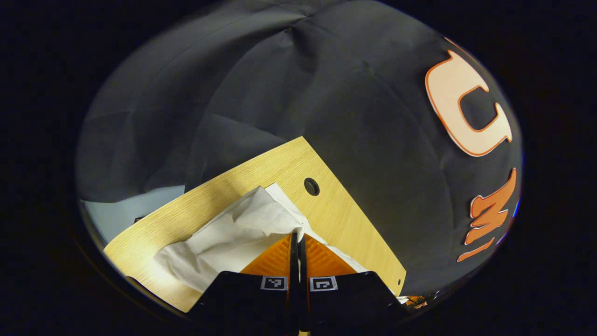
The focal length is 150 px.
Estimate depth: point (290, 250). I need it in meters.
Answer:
0.102 meters
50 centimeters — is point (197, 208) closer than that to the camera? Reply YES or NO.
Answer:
YES
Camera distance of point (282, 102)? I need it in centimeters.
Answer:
41.2 centimeters
